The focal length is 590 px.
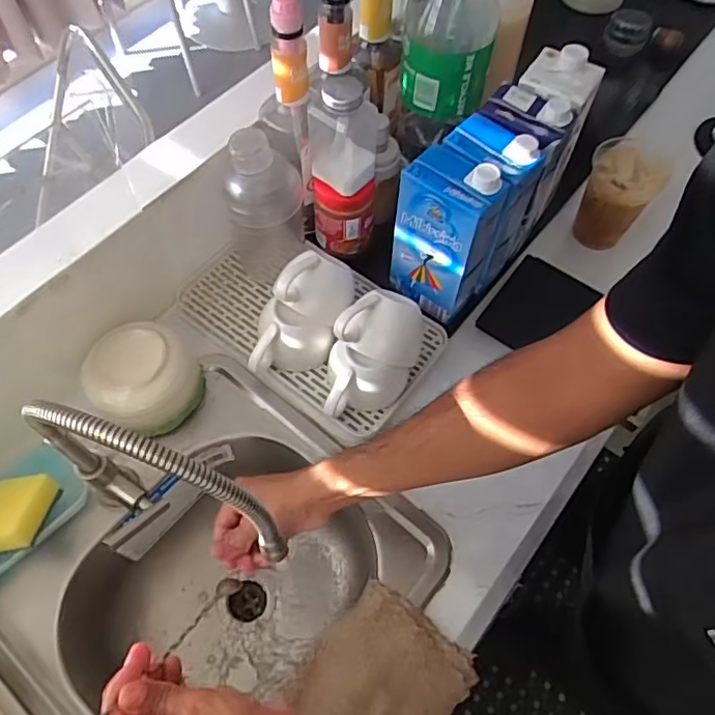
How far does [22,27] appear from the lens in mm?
1737

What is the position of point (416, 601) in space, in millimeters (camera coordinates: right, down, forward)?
(58, 241, 578)

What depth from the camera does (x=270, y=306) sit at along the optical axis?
2.146 ft

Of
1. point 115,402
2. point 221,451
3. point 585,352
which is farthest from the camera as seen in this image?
point 221,451

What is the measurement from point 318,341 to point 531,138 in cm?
30.4

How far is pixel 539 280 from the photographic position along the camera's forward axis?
2.410 feet

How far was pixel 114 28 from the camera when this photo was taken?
199.0 centimetres

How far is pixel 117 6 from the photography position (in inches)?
75.77

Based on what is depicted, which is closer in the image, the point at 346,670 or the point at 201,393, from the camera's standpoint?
the point at 346,670

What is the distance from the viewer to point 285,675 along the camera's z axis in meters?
0.659

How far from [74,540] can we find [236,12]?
2.004m

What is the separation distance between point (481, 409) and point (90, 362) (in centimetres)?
40.3

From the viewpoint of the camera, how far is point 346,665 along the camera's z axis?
54.5cm

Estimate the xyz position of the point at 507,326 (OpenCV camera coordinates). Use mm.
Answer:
(191, -39, 747)

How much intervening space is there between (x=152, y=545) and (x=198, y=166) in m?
0.439

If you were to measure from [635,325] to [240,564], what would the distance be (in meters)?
0.401

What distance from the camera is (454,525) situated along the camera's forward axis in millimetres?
615

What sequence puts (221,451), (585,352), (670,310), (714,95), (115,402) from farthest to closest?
(714,95) → (221,451) → (115,402) → (585,352) → (670,310)

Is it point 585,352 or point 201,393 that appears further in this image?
point 201,393

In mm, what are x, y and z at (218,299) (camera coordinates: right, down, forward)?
(-174, -72, 730)

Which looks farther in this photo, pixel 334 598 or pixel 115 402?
pixel 334 598

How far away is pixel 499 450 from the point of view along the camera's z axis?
0.470 m

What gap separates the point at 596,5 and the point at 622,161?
49.1 centimetres
